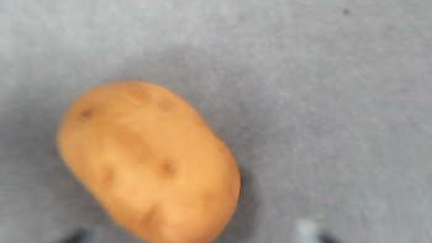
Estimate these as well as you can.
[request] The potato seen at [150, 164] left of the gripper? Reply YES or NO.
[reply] YES.
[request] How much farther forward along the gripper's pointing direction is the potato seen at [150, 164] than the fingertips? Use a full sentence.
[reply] The axial distance from the jaws to the potato seen at [150, 164] is 91 millimeters.
